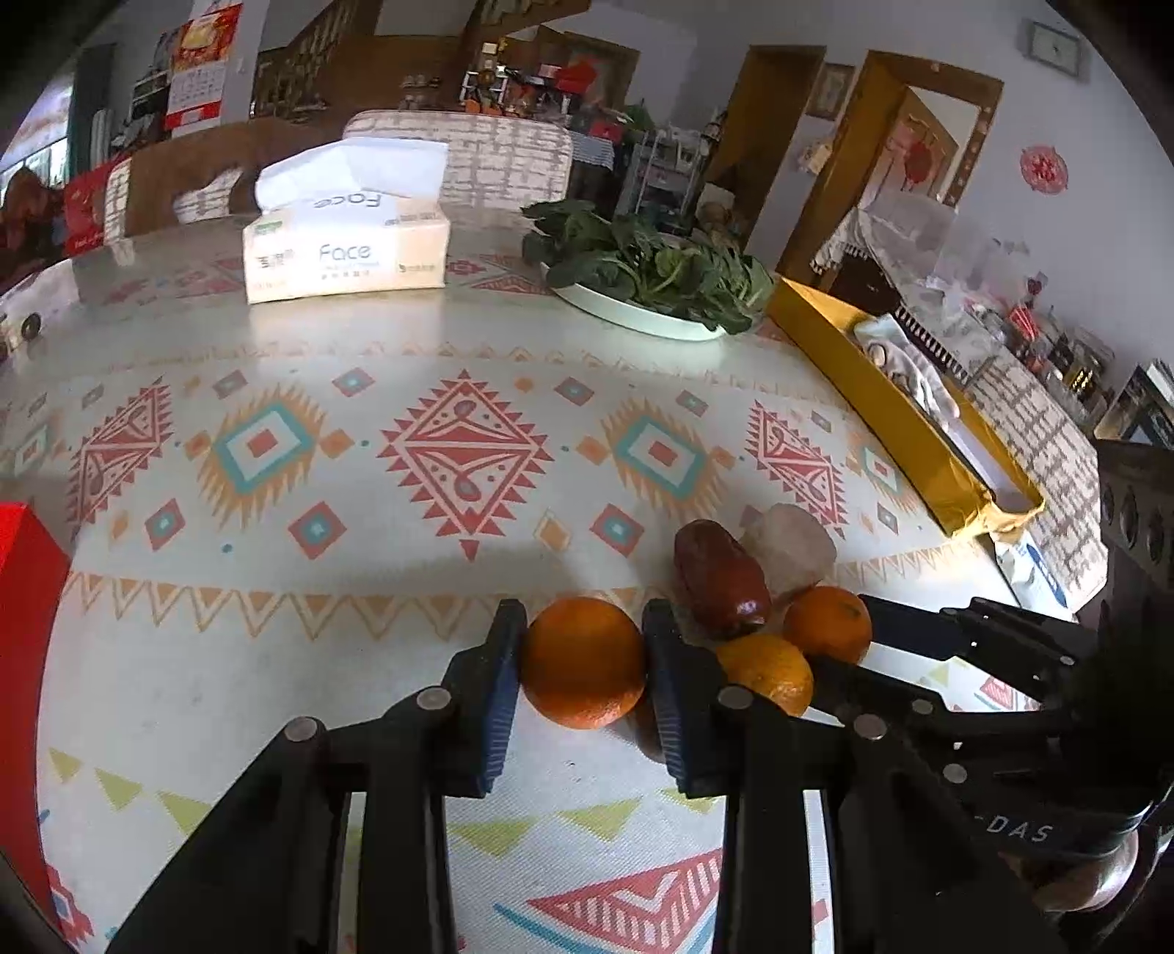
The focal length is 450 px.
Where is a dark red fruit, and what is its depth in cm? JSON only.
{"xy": [723, 579], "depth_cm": 13.7}
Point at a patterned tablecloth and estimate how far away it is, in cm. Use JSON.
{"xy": [469, 456], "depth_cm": 18.1}
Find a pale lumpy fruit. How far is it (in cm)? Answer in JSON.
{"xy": [789, 547], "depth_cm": 15.1}
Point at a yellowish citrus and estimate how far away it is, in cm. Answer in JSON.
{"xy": [767, 672], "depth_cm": 11.2}
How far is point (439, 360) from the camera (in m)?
0.221
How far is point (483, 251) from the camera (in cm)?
34.7
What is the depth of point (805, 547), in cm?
15.1
